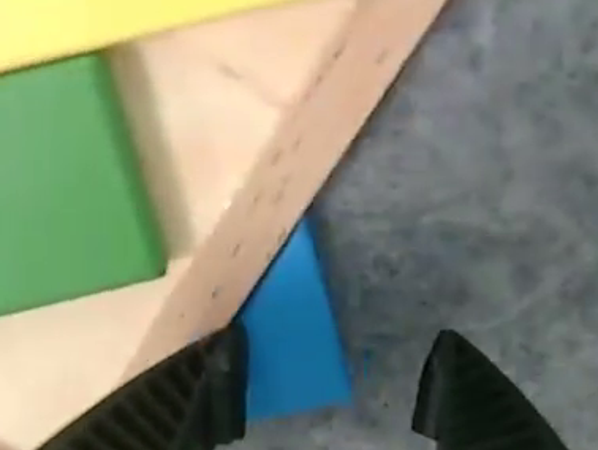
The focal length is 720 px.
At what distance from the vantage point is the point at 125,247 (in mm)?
107

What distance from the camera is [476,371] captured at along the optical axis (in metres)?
0.111

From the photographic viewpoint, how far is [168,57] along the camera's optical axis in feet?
0.347

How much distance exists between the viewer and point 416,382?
0.131 m

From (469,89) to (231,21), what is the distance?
0.125ft

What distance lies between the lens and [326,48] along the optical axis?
0.107m

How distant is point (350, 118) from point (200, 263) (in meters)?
0.034

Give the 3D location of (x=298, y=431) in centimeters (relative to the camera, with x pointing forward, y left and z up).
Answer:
(13.3, 0.0, -3.8)

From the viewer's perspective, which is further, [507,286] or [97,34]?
[507,286]

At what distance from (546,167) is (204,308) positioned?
59 mm

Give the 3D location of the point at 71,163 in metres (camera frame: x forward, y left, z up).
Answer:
(0.102, 0.033, 0.009)

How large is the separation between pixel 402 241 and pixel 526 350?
0.103 ft

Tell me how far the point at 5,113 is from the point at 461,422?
0.077 m

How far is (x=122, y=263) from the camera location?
0.352 ft

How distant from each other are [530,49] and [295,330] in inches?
2.28

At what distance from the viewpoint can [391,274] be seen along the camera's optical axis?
0.123 metres

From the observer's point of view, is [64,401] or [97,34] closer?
[97,34]

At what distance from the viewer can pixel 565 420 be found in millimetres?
137

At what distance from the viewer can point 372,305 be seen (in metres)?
0.125

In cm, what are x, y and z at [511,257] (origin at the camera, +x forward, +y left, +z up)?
(12.4, -3.6, -0.5)
